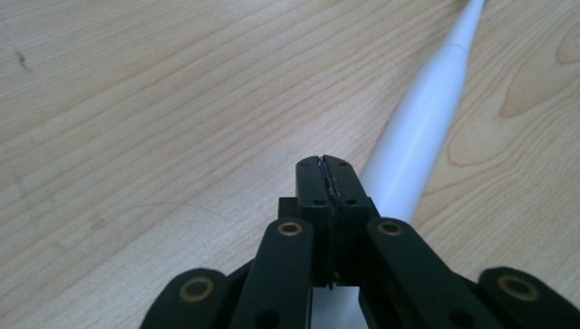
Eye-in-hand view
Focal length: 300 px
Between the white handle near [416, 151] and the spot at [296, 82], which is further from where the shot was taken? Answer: spot at [296, 82]
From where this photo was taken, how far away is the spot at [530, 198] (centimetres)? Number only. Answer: 13.7
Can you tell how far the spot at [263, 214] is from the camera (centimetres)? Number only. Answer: 12.9
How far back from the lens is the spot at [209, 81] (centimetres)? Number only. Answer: 15.3
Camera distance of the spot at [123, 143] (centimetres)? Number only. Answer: 13.8
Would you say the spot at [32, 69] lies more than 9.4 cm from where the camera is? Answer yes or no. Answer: Yes.
